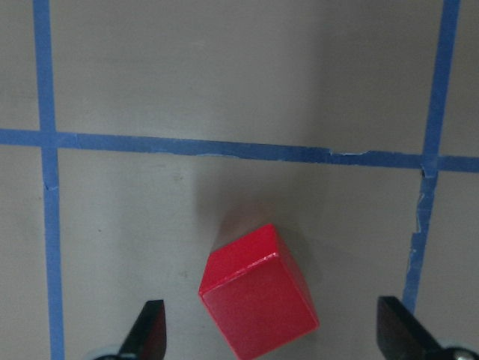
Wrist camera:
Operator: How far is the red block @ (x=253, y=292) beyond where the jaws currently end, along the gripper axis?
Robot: 19 millimeters.
